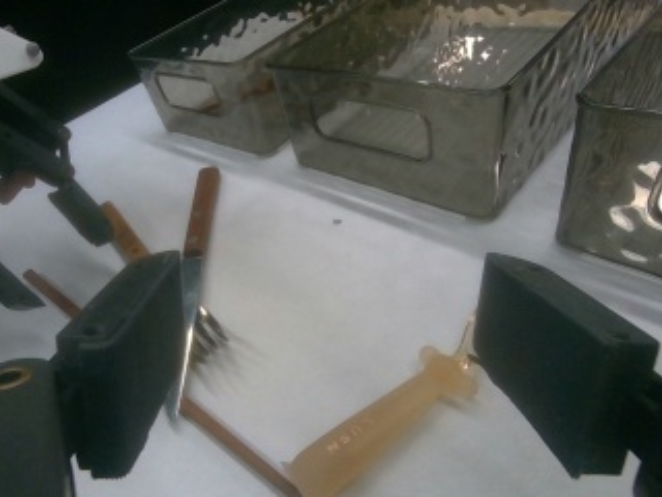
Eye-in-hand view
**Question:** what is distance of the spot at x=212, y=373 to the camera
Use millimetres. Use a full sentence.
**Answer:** The estimated depth of the spot at x=212, y=373 from the camera is 212 millimetres.

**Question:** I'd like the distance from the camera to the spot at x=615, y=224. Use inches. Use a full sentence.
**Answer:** The distance between the lens and the spot at x=615, y=224 is 8.0 inches.

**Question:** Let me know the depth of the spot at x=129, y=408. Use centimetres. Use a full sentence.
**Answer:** In this image, the depth of the spot at x=129, y=408 is roughly 6.8 centimetres.

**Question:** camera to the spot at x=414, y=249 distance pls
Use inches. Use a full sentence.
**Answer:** The estimated depth of the spot at x=414, y=249 from the camera is 9.8 inches.

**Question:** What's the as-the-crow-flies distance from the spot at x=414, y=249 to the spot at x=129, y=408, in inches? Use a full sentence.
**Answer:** The distance from the spot at x=414, y=249 to the spot at x=129, y=408 is 7.8 inches.

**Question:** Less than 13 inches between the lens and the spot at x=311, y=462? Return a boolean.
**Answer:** True

